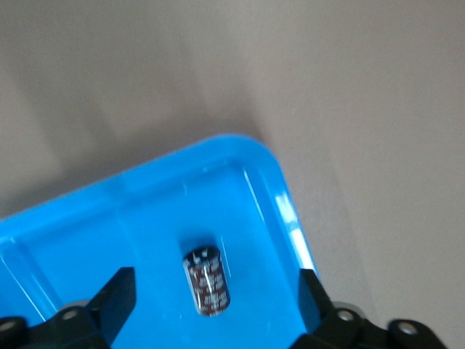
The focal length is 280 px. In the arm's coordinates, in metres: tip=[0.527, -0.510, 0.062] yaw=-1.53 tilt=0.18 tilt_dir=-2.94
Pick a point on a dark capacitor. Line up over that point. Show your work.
Dark capacitor: at (207, 283)
Spot straight below the gripper: (219, 233)
Error right in the picture: about -0.009 m
Error up in the picture: about -0.026 m
Picture right, in the arm's axes = (cos(yaw), sin(yaw)) = (cos(-1.53), sin(-1.53)) = (0.041, -0.999)
Picture up, in the arm's axes = (-sin(yaw), cos(yaw)) = (0.999, 0.041)
Move = error right * picture right + error up * picture up = -0.009 * (0.041, -0.999) + (-0.026) * (0.999, 0.041) = (-0.026, 0.008) m
New position = tip + move = (0.527, -0.510) + (-0.026, 0.008) = (0.501, -0.502) m
Distance to move = sqrt((-0.026)^2 + 0.008^2) = 0.027 m
Already lined up (within 0.02 m)? 0.027 >= 0.02, so no
